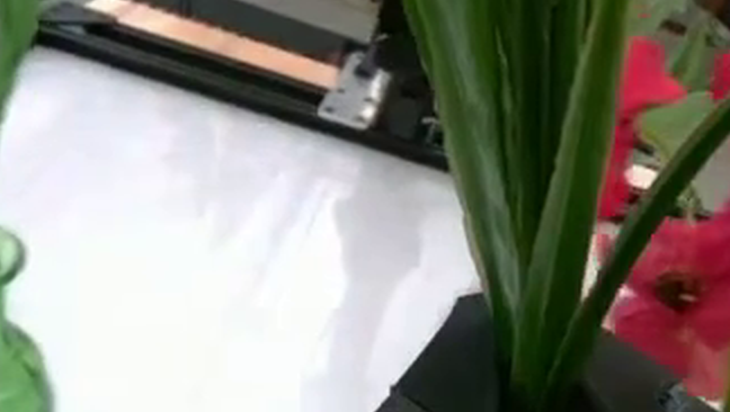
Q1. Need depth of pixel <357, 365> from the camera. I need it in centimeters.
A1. 48.6

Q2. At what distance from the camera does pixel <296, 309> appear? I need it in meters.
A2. 0.517

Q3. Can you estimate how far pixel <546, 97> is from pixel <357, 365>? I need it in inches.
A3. 16.5

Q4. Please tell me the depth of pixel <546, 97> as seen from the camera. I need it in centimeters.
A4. 8.5

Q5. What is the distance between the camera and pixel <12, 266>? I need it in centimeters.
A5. 29.8

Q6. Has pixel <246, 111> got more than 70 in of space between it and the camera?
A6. Nope.

